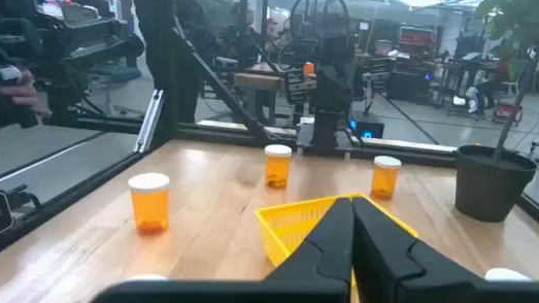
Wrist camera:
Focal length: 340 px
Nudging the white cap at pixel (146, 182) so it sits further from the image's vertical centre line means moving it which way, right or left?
Left
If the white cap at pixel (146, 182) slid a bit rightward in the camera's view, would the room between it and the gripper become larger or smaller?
Smaller
